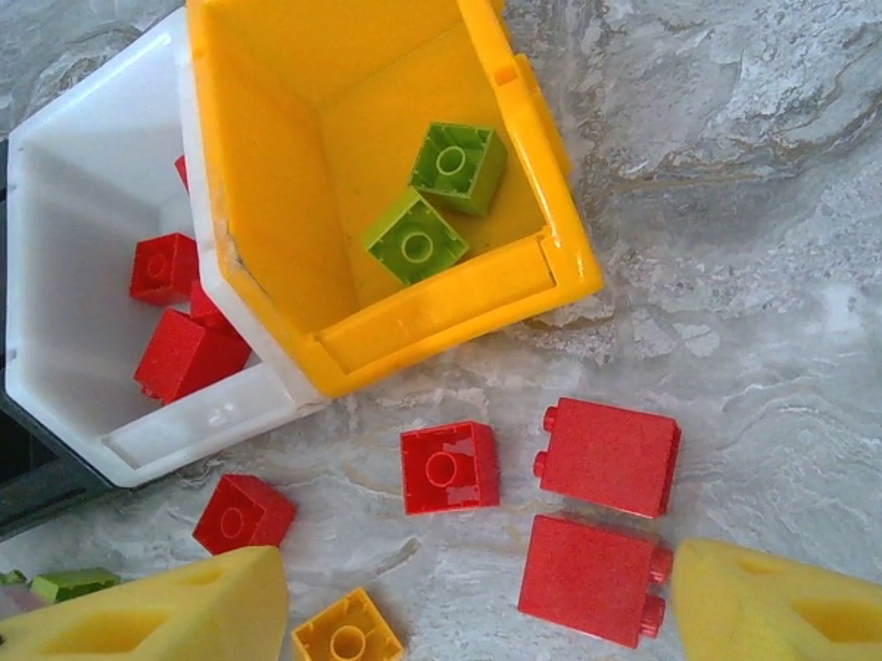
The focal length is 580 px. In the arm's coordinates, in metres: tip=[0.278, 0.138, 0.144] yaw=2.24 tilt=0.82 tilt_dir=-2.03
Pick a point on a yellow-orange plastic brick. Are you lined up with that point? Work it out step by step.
Yellow-orange plastic brick: at (345, 648)
Where the gripper would land if lowered vertically: (610, 543)
Offset right in the image ≈ -0.110 m
Offset up in the image ≈ -0.039 m
Image right, in the arm's axes = (cos(yaw), sin(yaw)) = (cos(2.24), sin(2.24)) = (-0.620, 0.784)
Image up, in the arm's axes = (-sin(yaw), cos(yaw)) = (-0.784, -0.620)
Move = offset right · image right + offset up · image up = -0.110 · (-0.620, 0.784) + (-0.039) · (-0.784, -0.620) = (0.099, -0.062) m
Target = tip + move = (0.278, 0.138) + (0.099, -0.062) = (0.377, 0.076) m
Distance to move = √(0.099² + (-0.062)²) = 0.117 m
Lined up (within 0.02 m)? 0.117 ≥ 0.02, so no
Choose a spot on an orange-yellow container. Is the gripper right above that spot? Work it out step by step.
Orange-yellow container: at (321, 94)
Where the gripper would land if lowered vertically: (610, 543)
Offset right in the image ≈ -0.134 m
Offset up in the image ≈ 0.224 m
Image right, in the arm's axes = (cos(yaw), sin(yaw)) = (cos(2.24), sin(2.24)) = (-0.620, 0.784)
Image up, in the arm's axes = (-sin(yaw), cos(yaw)) = (-0.784, -0.620)
Move = offset right · image right + offset up · image up = -0.134 · (-0.620, 0.784) + 0.224 · (-0.784, -0.620) = (-0.093, -0.244) m
Target = tip + move = (0.278, 0.138) + (-0.093, -0.244) = (0.185, -0.106) m
Distance to move = √((-0.093)² + (-0.244)²) = 0.261 m
Lined up (within 0.02 m)? 0.261 ≥ 0.02, so no
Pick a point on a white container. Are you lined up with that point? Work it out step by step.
White container: at (93, 183)
Where the gripper would land if lowered vertically: (610, 543)
Offset right in the image ≈ -0.255 m
Offset up in the image ≈ 0.187 m
Image right, in the arm's axes = (cos(yaw), sin(yaw)) = (cos(2.24), sin(2.24)) = (-0.620, 0.784)
Image up, in the arm's axes = (-sin(yaw), cos(yaw)) = (-0.784, -0.620)
Move = offset right · image right + offset up · image up = -0.255 · (-0.620, 0.784) + 0.187 · (-0.784, -0.620) = (0.011, -0.316) m
Target = tip + move = (0.278, 0.138) + (0.011, -0.316) = (0.289, -0.178) m
Distance to move = √(0.011² + (-0.316)²) = 0.316 m
Lined up (within 0.02 m)? 0.316 ≥ 0.02, so no
